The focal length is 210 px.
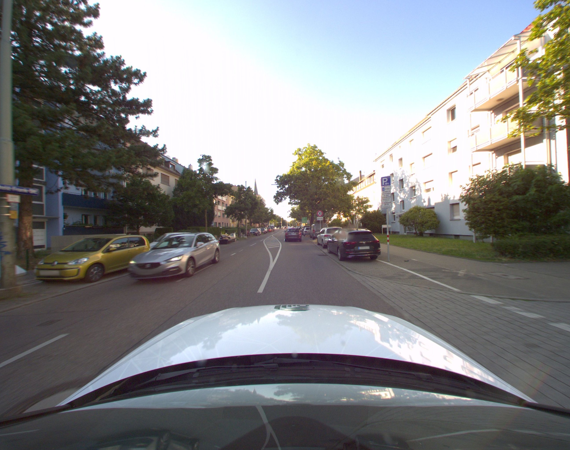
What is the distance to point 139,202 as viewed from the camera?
19.5 metres

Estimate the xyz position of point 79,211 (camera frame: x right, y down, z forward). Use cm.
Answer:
(-1932, -107, 1964)

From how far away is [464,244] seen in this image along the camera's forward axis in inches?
515

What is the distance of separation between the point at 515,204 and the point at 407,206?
697 inches

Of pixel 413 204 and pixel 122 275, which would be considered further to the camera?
pixel 413 204

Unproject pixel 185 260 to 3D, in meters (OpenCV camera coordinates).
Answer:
(-3.46, 1.19, 7.11)

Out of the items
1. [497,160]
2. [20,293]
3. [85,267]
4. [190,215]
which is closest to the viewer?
[20,293]

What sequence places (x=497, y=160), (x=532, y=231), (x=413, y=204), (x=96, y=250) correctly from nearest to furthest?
(x=96, y=250), (x=532, y=231), (x=497, y=160), (x=413, y=204)

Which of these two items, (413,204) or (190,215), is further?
(190,215)

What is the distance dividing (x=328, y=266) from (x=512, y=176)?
10.4 metres

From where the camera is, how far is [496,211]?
9.09 metres

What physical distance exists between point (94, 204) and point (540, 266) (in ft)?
96.6

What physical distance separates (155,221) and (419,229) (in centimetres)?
2514

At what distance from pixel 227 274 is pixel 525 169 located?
1600 cm

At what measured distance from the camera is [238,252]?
1330 centimetres

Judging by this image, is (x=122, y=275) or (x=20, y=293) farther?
(x=122, y=275)

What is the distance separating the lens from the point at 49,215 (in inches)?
667

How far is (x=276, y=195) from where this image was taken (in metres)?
30.2

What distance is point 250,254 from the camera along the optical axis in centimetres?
1166

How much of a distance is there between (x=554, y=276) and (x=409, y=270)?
3.46 metres

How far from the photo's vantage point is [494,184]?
31.9ft

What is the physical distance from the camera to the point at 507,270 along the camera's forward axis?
667cm

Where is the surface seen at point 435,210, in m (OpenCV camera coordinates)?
(14.08, -1.29, 20.44)
